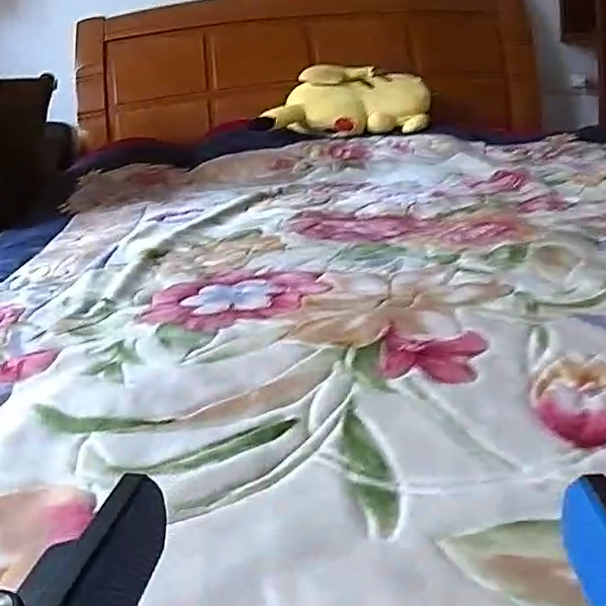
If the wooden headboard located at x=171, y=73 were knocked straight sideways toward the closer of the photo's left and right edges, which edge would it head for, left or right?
left
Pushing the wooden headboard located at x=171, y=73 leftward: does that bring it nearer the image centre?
no
